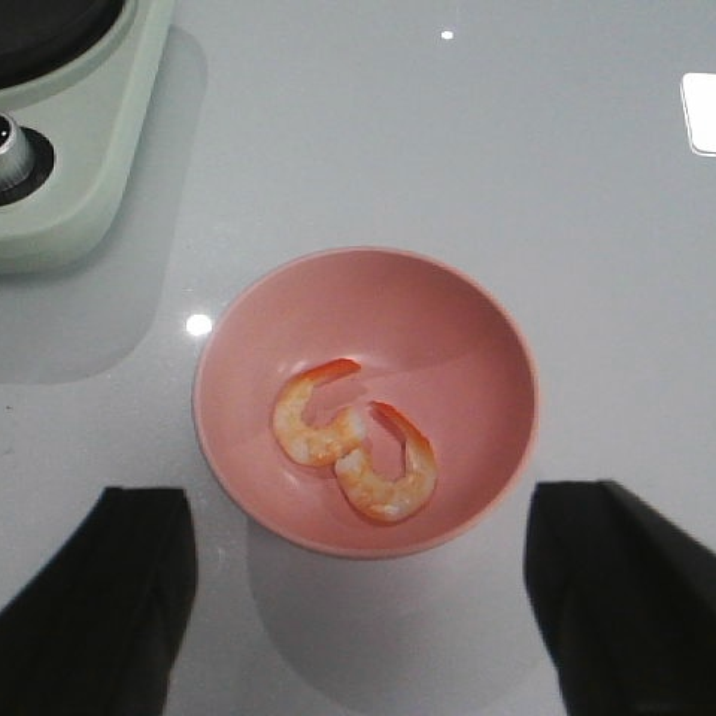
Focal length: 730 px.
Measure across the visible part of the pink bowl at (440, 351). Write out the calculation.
Real span: about 13.3 cm
Edges: (194, 402), (536, 402)
Span in pixels = 536 - 194 = 342 px
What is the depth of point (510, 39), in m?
0.481
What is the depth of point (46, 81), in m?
0.369
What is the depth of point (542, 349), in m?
0.364
